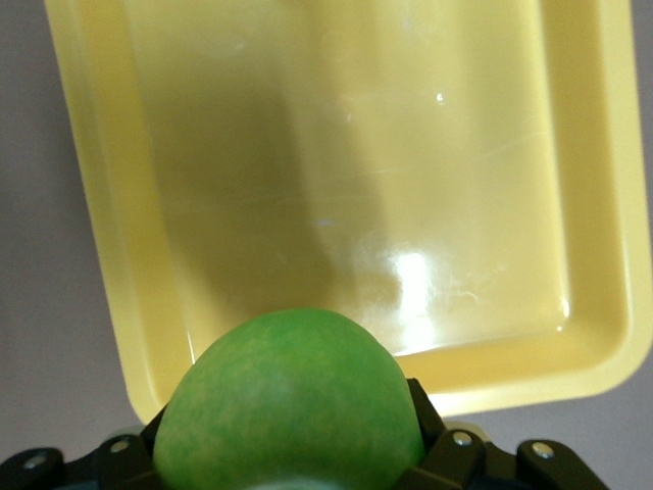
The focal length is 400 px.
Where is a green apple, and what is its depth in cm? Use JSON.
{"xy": [296, 402], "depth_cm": 10.2}
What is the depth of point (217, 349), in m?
0.12
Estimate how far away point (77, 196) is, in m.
0.22
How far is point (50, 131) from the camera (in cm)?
21.7
